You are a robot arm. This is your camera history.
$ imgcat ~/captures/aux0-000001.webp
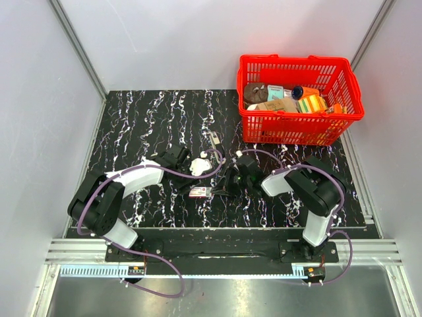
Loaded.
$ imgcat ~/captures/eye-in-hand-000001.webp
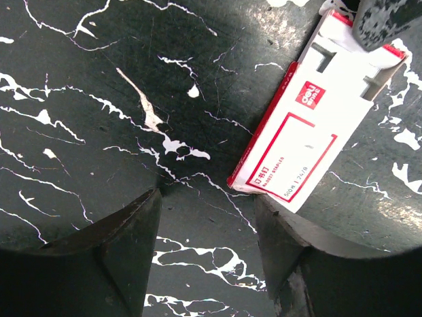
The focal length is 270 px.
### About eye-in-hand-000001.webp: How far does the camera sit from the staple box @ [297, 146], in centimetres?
12.7 cm

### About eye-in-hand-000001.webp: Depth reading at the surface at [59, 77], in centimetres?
13.3 cm

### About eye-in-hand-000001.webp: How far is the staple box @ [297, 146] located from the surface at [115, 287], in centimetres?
9.7 cm

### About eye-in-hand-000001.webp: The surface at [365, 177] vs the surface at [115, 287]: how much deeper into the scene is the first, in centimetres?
6.3 cm

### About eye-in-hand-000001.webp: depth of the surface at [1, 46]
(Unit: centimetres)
12.9 cm

